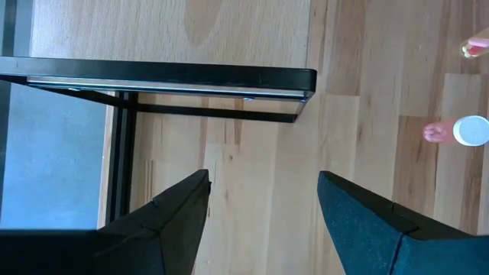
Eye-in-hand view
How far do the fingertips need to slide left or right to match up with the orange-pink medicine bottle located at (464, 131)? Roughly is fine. Right 18 cm
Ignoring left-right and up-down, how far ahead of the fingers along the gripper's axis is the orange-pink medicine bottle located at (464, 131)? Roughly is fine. 11 cm
